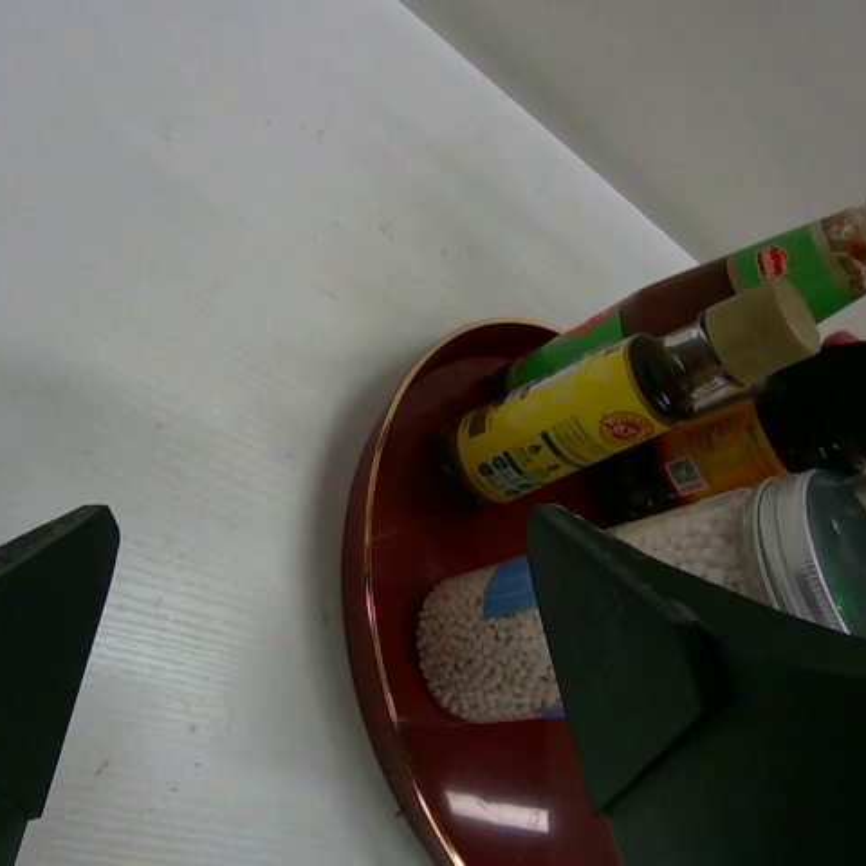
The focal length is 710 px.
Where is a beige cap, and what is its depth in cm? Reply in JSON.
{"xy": [760, 332], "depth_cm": 22.1}
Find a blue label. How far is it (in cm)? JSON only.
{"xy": [507, 596], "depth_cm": 25.0}
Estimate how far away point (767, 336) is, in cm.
21.9
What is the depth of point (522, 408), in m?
0.283
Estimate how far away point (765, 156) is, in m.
0.554
